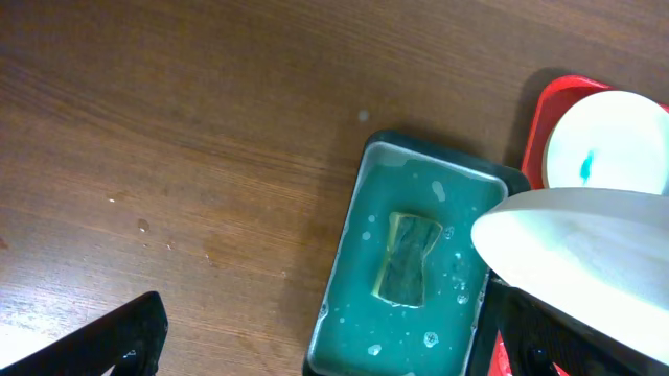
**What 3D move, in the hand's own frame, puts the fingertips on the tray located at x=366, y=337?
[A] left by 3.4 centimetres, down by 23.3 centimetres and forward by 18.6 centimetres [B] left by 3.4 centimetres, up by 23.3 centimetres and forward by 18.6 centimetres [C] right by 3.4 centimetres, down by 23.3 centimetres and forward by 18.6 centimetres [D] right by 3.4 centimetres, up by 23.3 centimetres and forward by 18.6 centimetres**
C

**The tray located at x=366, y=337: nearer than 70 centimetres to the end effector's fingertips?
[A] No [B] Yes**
B

